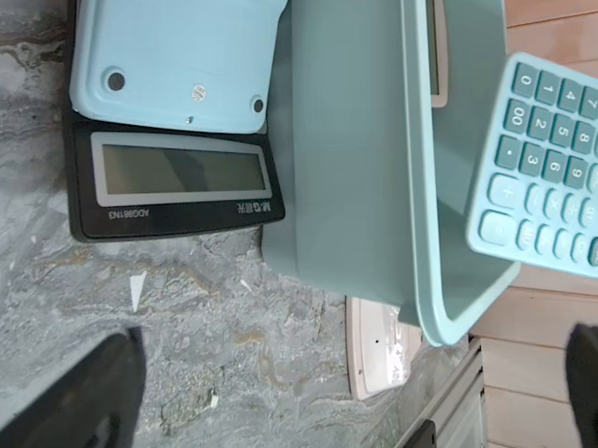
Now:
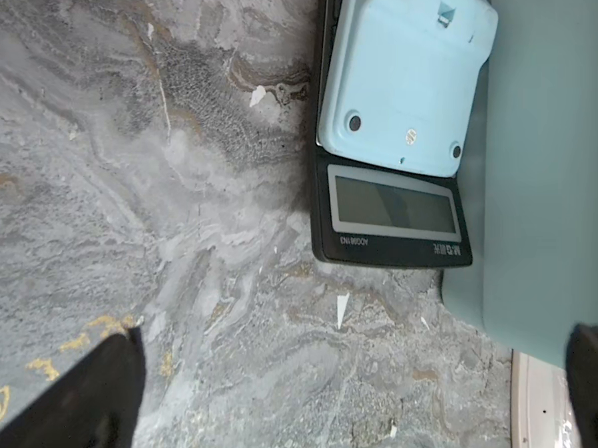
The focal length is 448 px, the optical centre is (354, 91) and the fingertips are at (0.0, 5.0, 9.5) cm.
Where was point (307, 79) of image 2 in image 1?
[63, 36]
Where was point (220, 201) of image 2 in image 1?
out of view
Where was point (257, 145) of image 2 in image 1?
out of view
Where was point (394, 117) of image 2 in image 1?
[173, 73]
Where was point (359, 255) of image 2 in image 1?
[141, 228]
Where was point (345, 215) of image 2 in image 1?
[115, 187]
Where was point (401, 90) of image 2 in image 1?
[180, 42]
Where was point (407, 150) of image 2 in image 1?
[196, 107]
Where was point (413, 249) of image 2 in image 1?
[212, 212]
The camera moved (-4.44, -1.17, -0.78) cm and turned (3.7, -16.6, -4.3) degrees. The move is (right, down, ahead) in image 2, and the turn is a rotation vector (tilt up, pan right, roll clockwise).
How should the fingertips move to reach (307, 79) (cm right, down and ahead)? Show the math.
Same point in image 1: (63, 36)
Lens distortion: small
Corrected for the turn = (63, 36) rotated by (-3.7, 16.6, 4.3) degrees = (226, 56)
Disparity in x = 226 - 307 = -81 px
Pixels from centre = 226 - 354 = -128 px
Depth = (focal length * move right - pixels from centre * move ahead) / disparity = (448 * (-4.44) - (-128) * (-0.78)) / (-81) = (-1989.12 - 99.84) / (-81) = -2088.96 / (-81) = 25.8 cm
Right of the camera = (x - centre x) * depth / focal length = (307 - 354) * 25.8 / 448 = -2.7 cm
Down from the camera = (y - centre y) * depth / focal length = (79 - 91) * 25.8 / 448 = -0.7 cm
From the fingertips = (right, down, depth) - fingertips = (-2.7, -0.7, 25.8) - (0.0, 5.0, 9.5) = (-2.7, -5.7, 16.3) cm
Between the fingers? no
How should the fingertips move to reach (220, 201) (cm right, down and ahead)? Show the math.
Same point in image 1: out of view, so can't triangulate
Estimated depth ~ 22.1 cm
Right of the camera ~ -6.6 cm
Down from the camera ~ 5.1 cm
From the fingertips = (right, down, depth) - fingertips = (-6.6, 5.1, 22.1) - (0.0, 5.0, 9.5) = (-6.6, 0.1, 12.6) cm
Between the fingers? no
